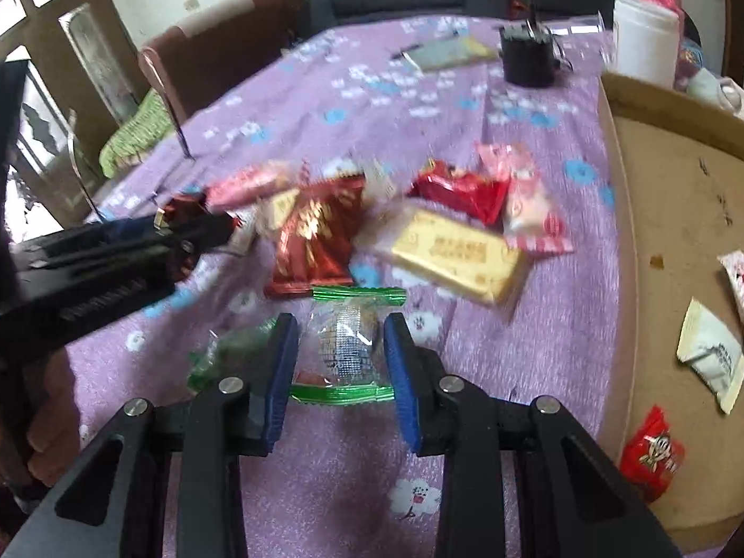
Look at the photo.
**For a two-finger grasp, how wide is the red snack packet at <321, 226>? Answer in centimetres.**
4 centimetres

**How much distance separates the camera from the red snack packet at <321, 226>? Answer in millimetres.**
178 millimetres

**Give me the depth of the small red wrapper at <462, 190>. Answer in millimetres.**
174 millimetres

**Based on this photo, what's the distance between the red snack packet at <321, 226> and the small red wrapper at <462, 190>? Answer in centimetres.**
8 centimetres

